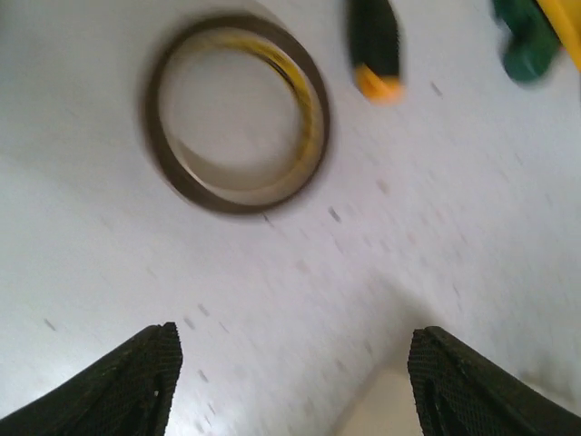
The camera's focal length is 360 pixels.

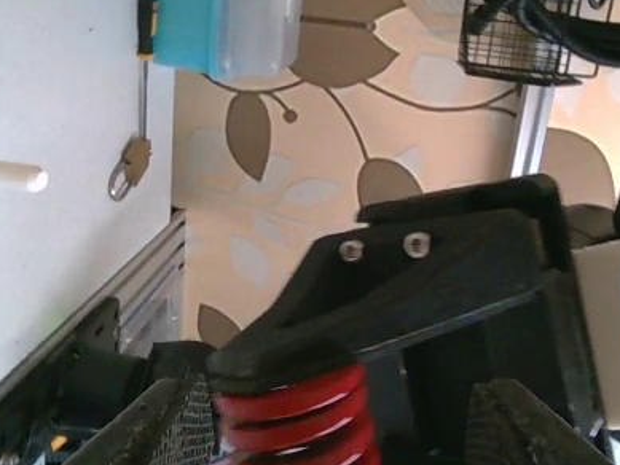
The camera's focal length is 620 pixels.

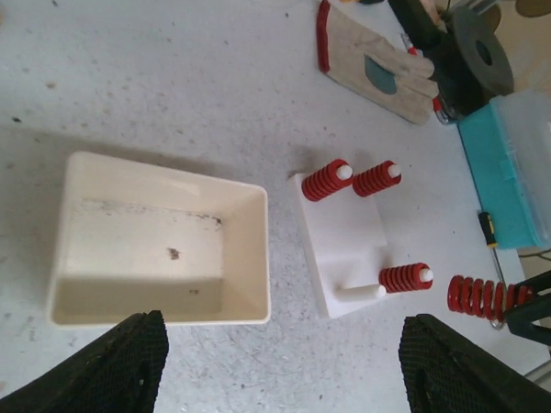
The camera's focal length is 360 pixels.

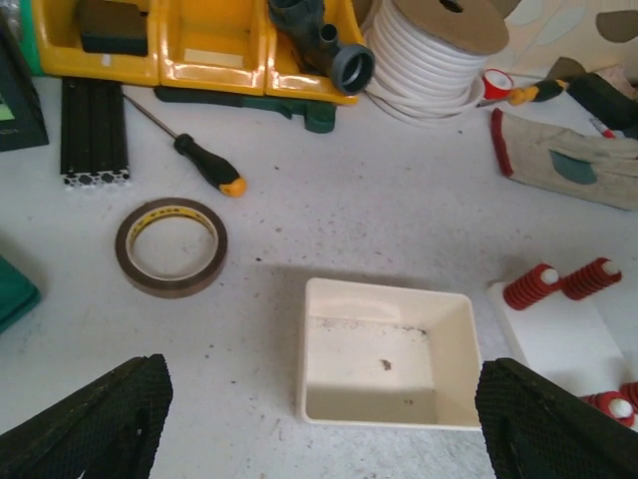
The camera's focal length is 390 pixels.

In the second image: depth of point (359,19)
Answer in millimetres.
692

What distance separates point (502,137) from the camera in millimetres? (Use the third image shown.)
596

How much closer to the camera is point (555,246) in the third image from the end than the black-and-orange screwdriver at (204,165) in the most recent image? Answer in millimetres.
260

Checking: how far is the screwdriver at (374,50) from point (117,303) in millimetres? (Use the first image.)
190

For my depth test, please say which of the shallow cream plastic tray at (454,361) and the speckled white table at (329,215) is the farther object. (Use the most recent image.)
speckled white table

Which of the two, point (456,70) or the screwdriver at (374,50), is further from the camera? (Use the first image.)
point (456,70)

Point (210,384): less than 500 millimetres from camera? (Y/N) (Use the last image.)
Y

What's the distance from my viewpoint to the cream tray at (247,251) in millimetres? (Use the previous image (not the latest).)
312

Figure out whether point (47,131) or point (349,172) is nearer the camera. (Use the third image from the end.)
point (47,131)

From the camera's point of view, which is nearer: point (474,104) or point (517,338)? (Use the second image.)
point (517,338)

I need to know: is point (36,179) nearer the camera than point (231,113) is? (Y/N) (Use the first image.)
Y

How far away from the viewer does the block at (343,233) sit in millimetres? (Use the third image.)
411

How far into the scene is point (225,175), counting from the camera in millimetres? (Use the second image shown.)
787

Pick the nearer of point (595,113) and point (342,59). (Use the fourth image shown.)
point (342,59)

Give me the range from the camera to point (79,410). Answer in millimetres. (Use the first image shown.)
53

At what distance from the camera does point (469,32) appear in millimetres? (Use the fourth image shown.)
483

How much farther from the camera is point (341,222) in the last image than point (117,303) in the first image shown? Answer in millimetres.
268

